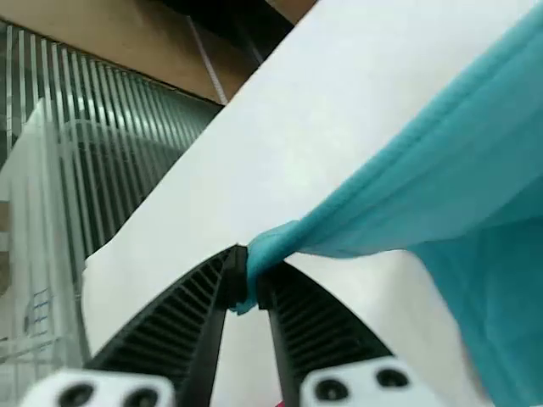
Along the camera's viewing axis, the point at (87, 136) is 85.6 cm out.
Along the camera's viewing axis, the point at (187, 54) is 136.8 cm out.
Along the camera's viewing axis, the point at (122, 365) is 8.1 cm out.
Along the camera's viewing axis, the point at (215, 36) is 165.2 cm out.
